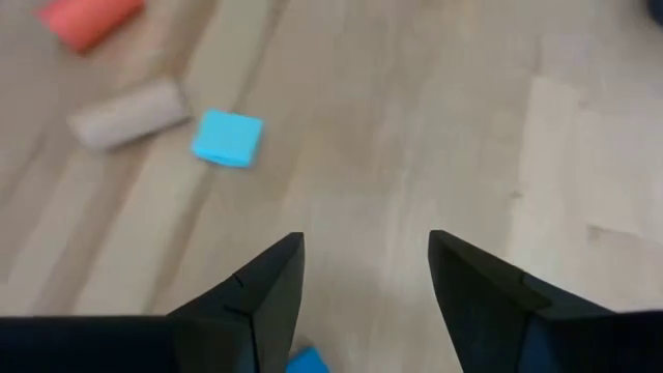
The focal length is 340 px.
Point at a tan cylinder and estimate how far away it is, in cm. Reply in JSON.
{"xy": [148, 109], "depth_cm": 19.5}
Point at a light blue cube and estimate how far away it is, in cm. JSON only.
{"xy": [226, 139], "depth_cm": 19.8}
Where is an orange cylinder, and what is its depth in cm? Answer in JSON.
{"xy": [81, 20], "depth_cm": 21.4}
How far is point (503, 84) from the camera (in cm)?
22.9
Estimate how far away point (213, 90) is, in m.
0.225
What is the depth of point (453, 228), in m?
0.202
